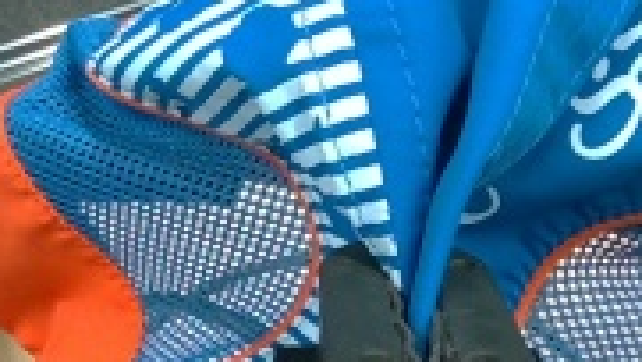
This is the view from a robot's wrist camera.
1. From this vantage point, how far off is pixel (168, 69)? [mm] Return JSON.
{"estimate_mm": 108}
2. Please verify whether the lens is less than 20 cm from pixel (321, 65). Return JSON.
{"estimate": true}
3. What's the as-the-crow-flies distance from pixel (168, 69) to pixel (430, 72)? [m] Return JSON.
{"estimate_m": 0.036}
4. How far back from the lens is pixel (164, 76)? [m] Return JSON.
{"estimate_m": 0.109}
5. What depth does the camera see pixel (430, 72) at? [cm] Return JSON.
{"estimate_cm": 10.3}
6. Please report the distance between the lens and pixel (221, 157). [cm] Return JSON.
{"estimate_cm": 11.6}
